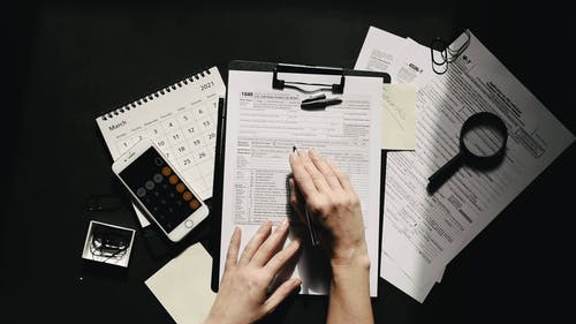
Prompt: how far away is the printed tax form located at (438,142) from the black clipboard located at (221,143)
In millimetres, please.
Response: 297

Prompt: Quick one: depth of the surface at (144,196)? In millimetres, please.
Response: 1036

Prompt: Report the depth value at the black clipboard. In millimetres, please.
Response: 1043

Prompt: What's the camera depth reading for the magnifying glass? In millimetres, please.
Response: 1059

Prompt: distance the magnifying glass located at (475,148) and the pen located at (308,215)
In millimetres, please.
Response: 253

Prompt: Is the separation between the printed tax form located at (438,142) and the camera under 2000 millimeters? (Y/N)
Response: Y

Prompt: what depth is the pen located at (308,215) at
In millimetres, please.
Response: 1001

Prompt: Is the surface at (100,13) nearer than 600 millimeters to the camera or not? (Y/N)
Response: N

